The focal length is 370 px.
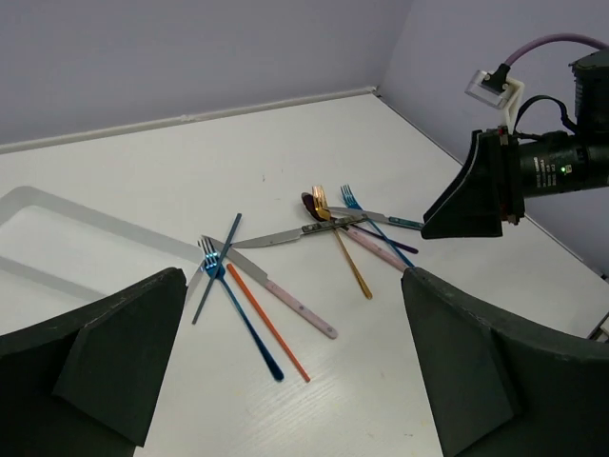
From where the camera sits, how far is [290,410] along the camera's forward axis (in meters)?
0.408

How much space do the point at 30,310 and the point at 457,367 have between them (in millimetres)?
467

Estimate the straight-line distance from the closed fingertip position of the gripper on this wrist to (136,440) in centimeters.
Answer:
7.5

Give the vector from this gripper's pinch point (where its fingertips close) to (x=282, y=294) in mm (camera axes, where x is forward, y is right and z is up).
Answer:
(350, -28, -65)

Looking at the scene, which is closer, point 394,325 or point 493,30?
point 394,325

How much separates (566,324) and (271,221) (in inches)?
19.66

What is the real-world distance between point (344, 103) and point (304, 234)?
47.0 cm

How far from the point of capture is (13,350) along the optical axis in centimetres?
6.8

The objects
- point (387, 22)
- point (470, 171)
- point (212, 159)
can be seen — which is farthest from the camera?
point (387, 22)

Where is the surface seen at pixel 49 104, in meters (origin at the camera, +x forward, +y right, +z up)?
(0.591, -0.413, 0.208)

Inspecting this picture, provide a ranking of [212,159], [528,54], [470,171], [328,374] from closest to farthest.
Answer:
[470,171] → [328,374] → [212,159] → [528,54]

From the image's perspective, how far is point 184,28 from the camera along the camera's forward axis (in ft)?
2.041

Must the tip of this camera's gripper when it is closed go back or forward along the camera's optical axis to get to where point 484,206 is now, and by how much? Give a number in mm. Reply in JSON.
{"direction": "forward", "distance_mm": 213}

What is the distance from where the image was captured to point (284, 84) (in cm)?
83.7

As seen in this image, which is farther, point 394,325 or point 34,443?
point 394,325

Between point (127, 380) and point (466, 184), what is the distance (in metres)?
0.341

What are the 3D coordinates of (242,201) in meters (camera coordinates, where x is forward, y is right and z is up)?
(0.604, -0.105, 0.053)

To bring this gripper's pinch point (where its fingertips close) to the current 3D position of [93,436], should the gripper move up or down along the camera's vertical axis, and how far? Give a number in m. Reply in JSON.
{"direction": "down", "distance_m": 0.032}

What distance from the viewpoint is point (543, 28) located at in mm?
685

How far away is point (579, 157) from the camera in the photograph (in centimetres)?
33.5

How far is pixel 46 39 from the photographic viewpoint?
526 millimetres

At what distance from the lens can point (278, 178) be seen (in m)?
0.661

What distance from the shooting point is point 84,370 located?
84 mm

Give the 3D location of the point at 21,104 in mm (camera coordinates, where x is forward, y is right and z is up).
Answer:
(568, -441, 200)

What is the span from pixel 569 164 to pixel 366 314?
295mm

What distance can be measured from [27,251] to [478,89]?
54.7 cm

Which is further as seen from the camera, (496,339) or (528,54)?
(528,54)
